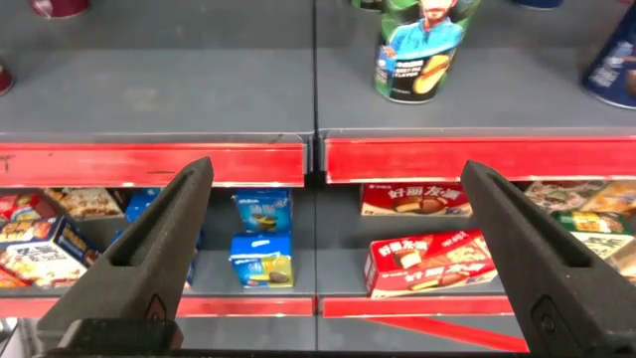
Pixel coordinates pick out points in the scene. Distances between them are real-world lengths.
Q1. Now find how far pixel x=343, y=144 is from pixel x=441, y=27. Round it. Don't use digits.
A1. Twelve centimetres

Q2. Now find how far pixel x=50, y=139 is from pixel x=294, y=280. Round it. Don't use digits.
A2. Forty-seven centimetres

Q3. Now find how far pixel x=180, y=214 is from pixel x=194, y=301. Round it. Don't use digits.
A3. Sixty-three centimetres

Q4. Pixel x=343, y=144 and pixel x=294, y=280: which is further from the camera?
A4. Pixel x=294, y=280

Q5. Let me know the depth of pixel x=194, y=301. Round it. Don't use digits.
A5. Sixty-four centimetres

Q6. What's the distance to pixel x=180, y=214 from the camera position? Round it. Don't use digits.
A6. Nine centimetres

